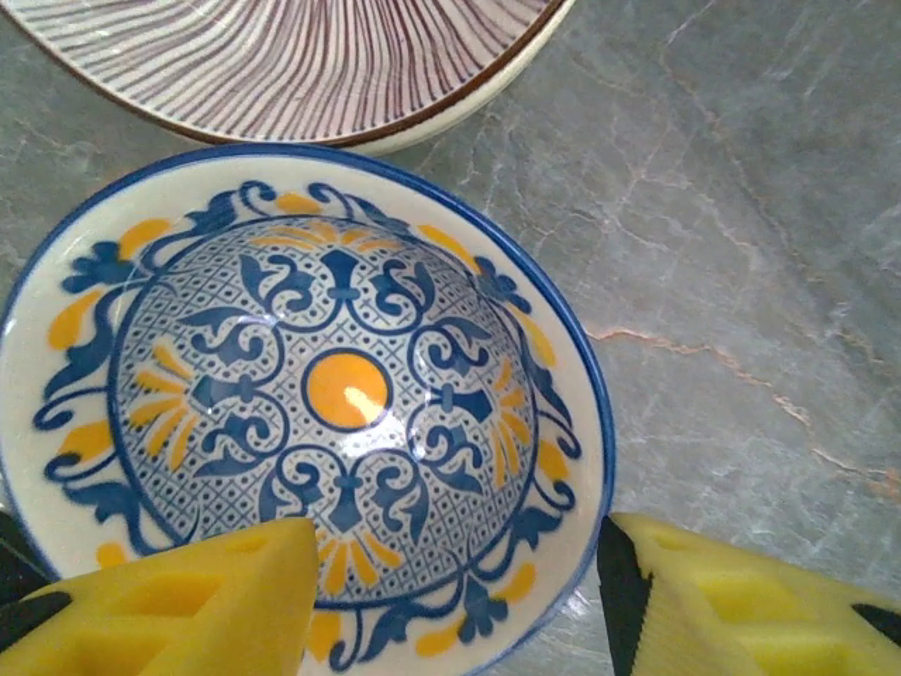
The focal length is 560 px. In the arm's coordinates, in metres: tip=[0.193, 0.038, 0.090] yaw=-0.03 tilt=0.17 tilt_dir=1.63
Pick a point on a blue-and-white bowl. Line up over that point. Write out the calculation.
Blue-and-white bowl: at (261, 331)
Spot straight below the gripper: (455, 411)
Offset right in the image ≈ -0.050 m
Offset up in the image ≈ 0.023 m
Image right, in the arm's axes = (cos(yaw), sin(yaw)) = (cos(-0.03), sin(-0.03)) = (1.000, -0.030)
Image up, in the arm's axes = (-sin(yaw), cos(yaw)) = (0.030, 1.000)
Move = offset right · image right + offset up · image up = -0.050 · (1.000, -0.030) + 0.023 · (0.030, 1.000) = (-0.049, 0.025) m
New position = tip + move = (0.193, 0.038) + (-0.049, 0.025) = (0.144, 0.063) m
Length of the move = √((-0.049)² + 0.025²) = 0.055 m
Lined up to begin with (within 0.02 m)? 0.055 ≥ 0.02, so no
